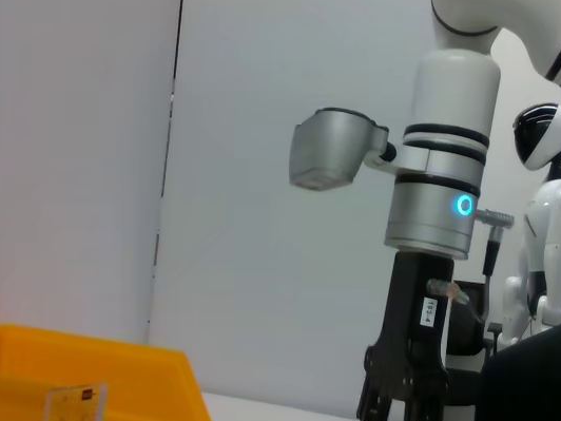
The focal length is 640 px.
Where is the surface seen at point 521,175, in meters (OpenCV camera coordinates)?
(1.021, -0.148, 2.716)

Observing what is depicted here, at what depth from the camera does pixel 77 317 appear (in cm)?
73.1

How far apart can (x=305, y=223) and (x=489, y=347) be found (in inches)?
78.95

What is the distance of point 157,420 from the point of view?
1.814ft

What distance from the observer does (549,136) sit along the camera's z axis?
1989 mm

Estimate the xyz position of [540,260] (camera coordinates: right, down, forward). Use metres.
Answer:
(0.802, 0.153, 1.978)

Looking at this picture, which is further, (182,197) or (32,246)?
(182,197)

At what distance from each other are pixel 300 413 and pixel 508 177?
218.0cm

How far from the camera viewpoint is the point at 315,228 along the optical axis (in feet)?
2.762

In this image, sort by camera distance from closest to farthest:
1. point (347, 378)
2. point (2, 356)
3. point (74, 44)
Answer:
1. point (2, 356)
2. point (74, 44)
3. point (347, 378)

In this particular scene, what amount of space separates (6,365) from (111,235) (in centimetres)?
22.3

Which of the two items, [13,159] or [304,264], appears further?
[304,264]

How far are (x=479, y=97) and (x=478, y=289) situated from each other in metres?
2.297

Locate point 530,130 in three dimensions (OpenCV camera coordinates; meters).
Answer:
(0.790, -0.253, 2.024)

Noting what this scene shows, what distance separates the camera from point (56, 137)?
0.661m

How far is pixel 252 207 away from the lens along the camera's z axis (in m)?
0.865

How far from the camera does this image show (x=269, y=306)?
0.853 meters

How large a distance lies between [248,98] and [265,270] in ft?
0.767

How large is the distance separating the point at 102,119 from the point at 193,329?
311mm

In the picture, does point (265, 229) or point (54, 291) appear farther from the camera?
point (265, 229)

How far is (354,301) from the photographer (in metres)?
0.825

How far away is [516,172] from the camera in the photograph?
8.934 ft

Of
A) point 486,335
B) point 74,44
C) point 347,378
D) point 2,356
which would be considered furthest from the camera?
point 486,335
